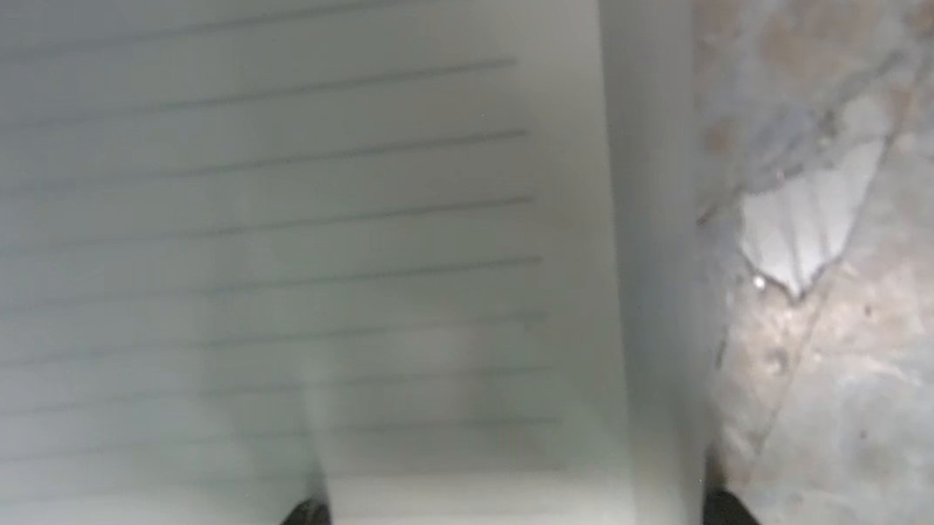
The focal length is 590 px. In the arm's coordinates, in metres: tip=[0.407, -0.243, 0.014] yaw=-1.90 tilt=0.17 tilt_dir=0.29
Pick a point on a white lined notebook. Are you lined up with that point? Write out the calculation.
White lined notebook: pixel (139, 100)
Going straight down, the gripper lands at: (518, 481)
Error right in the picture: about -0.052 m
Error up in the picture: about 0.062 m
Picture right, in the arm's axes = (cos(yaw), sin(yaw)) = (cos(-1.90), sin(-1.90)) = (-0.323, -0.946)
Picture up, in the arm's axes = (-sin(yaw), cos(yaw)) = (0.946, -0.323)
Move = error right * picture right + error up * picture up = -0.052 * (-0.323, -0.946) + 0.062 * (0.946, -0.323) = (0.075, 0.029) m
New position = tip + move = (0.407, -0.243) + (0.075, 0.029) = (0.482, -0.214) m
Length of the move = sqrt(0.075^2 + 0.029^2) = 0.080 m
Lined up (within 0.02 m)? 0.080 >= 0.02, so no
